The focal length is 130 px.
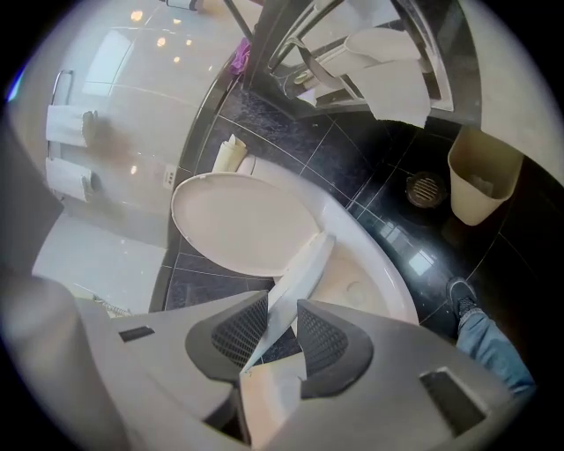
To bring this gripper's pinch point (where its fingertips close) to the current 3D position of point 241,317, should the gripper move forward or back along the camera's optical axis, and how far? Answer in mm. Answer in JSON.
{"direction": "back", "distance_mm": 32}

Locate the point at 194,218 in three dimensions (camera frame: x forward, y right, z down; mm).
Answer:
(370, -275, -37)

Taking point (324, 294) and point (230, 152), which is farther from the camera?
point (324, 294)

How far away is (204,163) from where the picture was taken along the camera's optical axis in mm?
440

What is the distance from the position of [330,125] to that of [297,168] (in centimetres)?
24.1

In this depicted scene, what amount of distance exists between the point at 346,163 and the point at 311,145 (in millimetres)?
227

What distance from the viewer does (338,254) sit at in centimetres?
35.8

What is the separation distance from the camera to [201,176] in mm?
296

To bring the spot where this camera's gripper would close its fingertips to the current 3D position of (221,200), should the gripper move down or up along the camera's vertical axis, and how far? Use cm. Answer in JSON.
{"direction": "up", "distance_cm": 13.5}

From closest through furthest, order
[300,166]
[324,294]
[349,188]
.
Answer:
[324,294] → [300,166] → [349,188]

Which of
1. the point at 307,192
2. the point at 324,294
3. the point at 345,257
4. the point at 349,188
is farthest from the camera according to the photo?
the point at 349,188

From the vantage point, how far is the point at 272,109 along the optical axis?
1.270 ft

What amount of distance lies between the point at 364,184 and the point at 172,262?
3.851ft

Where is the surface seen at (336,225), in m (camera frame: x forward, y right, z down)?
(0.395, 0.166, -0.012)

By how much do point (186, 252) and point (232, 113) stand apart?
0.721 metres

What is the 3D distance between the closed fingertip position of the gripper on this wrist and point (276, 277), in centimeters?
50.0

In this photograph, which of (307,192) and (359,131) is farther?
(359,131)

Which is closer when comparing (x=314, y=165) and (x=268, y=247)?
(x=268, y=247)

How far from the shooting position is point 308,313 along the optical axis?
0.082 metres

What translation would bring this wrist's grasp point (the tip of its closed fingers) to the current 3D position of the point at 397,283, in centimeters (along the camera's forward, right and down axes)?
(11.1, 24.7, 6.0)

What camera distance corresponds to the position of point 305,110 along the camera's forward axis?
0.314 metres

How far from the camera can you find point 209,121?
35.4 cm

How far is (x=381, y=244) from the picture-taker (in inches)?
23.52

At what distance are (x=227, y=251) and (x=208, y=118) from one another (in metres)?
0.478

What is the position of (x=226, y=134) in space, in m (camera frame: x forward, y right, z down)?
(0.401, -0.202, -0.346)

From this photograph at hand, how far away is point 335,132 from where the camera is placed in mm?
492

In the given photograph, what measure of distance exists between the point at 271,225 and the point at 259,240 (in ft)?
0.224
